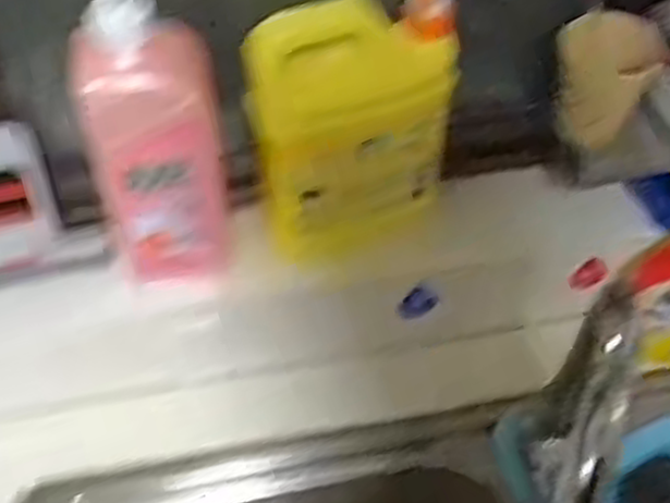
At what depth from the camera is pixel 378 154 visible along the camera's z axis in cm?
63.5

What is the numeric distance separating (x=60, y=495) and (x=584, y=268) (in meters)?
0.48

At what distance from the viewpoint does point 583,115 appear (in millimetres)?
646

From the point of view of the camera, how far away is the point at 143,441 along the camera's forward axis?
86.8 cm

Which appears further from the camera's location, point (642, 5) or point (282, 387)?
point (282, 387)

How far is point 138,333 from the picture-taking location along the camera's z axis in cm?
86.5

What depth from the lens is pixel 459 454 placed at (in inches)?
28.37

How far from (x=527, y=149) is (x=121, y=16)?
0.45m

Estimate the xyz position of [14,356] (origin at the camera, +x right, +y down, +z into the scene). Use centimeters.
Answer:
(-31.1, 10.2, 84.1)

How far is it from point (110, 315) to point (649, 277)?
51.4cm

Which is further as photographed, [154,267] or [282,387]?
[282,387]

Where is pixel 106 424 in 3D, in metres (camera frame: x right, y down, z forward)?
(-0.228, 0.173, 0.864)

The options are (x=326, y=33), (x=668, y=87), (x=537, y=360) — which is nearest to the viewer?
(x=326, y=33)

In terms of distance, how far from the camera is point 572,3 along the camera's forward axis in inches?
29.14

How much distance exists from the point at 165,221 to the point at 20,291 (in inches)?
11.00

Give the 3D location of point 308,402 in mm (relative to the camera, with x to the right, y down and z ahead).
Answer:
(-26, 152, 861)

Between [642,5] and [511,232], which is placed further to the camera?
[511,232]

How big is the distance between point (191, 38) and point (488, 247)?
36.7cm

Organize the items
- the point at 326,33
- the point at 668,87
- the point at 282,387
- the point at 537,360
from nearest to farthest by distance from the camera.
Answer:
the point at 326,33 → the point at 668,87 → the point at 537,360 → the point at 282,387

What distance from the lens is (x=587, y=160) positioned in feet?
2.23

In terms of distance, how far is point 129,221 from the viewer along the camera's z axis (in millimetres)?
632

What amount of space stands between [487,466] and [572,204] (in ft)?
0.79

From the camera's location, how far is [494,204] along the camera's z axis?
2.675 feet
